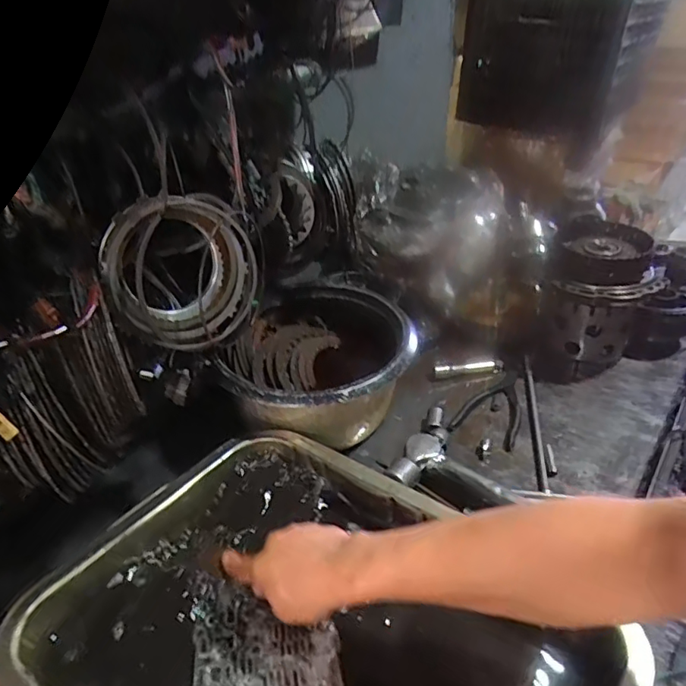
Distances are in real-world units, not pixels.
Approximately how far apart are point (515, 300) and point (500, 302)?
2.7 centimetres

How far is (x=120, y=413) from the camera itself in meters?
0.506

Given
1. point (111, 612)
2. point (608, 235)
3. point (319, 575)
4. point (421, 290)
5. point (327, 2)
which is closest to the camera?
point (319, 575)

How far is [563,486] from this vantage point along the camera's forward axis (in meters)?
0.702

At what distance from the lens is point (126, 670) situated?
0.503 metres

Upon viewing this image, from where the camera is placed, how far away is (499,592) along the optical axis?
400 millimetres

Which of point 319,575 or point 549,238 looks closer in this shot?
point 319,575

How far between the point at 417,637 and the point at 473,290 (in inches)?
24.75

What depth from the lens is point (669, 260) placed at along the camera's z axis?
96.1 centimetres

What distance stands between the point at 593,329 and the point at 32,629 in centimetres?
81.2

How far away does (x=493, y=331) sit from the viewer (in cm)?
96.2

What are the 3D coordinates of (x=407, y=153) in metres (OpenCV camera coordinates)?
(0.148, -0.437, 1.252)

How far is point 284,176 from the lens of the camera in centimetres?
72.6

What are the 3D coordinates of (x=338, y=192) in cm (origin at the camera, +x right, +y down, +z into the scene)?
(-0.6, -21.6, 77.9)

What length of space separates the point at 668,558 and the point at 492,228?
2.238 feet

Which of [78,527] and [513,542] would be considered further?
[78,527]

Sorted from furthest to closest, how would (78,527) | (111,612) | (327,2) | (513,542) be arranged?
(327,2)
(78,527)
(111,612)
(513,542)

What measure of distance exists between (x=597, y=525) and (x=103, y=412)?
42.7 centimetres

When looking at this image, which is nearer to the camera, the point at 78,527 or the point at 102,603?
the point at 102,603

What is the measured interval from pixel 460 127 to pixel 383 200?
47.8 cm

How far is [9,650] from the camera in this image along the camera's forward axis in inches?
18.93

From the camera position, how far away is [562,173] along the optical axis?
1.263 metres

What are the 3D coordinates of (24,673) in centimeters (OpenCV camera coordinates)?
(-27.2, 28.2, 46.3)
